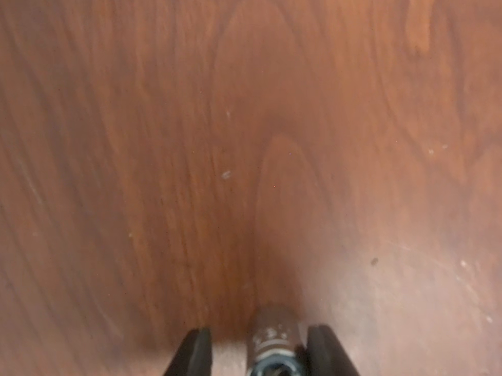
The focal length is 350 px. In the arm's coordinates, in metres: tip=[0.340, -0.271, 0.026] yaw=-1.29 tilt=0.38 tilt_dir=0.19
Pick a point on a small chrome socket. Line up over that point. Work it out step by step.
Small chrome socket: pixel (278, 375)
Where the gripper would land: (262, 337)
Gap right in the image ≈ 0.004 m
Gap up in the image ≈ -0.003 m
Image right, in the arm's axes = (cos(yaw), sin(yaw)) = (cos(-1.29), sin(-1.29)) = (0.277, -0.961)
Image up, in the arm's axes = (-sin(yaw), cos(yaw)) = (0.961, 0.277)
Move = gap right · image right + gap up · image up = 0.004 · (0.277, -0.961) + (-0.003) · (0.961, 0.277) = (-0.002, -0.005) m
New position = tip + move = (0.340, -0.271) + (-0.002, -0.005) = (0.338, -0.276) m
Length of the move = √((-0.002)² + (-0.005)²) = 0.005 m
Lined up before the move (within 0.02 m)? 0.005 < 0.02, so yes
